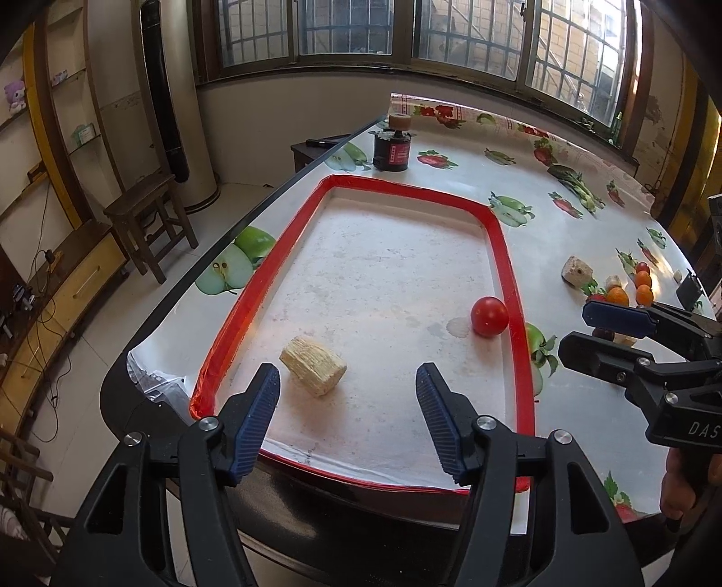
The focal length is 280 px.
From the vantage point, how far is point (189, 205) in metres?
1.684

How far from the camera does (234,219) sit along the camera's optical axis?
1.630 m

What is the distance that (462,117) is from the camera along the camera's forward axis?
486mm

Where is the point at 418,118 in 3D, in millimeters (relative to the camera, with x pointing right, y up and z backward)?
(169, 422, -550)

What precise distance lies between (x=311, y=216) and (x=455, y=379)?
209mm

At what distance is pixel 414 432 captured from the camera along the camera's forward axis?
0.519 ft

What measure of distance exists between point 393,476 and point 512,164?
62.0 cm

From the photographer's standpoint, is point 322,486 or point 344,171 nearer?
point 322,486

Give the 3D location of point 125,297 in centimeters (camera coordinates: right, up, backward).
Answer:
(-124.9, -0.6, -120.2)

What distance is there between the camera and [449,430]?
7.5 centimetres

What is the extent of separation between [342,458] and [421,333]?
10.9 centimetres

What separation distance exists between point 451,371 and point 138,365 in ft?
0.753

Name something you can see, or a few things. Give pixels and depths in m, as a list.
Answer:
- dark jar [392,149]: 0.375 m
- red-rimmed tray [505,252]: 0.241 m
- pale corn-like chunk [314,365]: 0.157 m

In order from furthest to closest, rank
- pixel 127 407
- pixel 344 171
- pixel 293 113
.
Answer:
pixel 293 113, pixel 344 171, pixel 127 407

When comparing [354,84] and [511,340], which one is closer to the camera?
[511,340]

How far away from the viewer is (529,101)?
33.94 inches

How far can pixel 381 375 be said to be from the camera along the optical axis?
184mm

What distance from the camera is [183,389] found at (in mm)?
165
